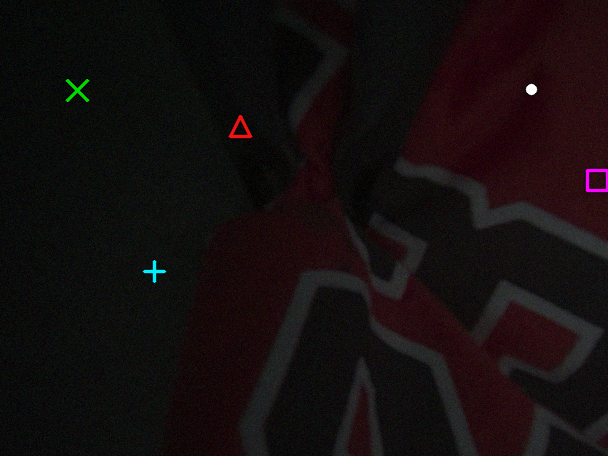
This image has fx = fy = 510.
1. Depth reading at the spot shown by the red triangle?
75 mm
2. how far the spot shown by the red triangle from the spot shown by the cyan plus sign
46 mm
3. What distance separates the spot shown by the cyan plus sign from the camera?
107 mm
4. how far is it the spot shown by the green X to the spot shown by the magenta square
117 mm
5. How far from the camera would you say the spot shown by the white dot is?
118 mm
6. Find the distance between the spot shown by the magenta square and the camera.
117 mm
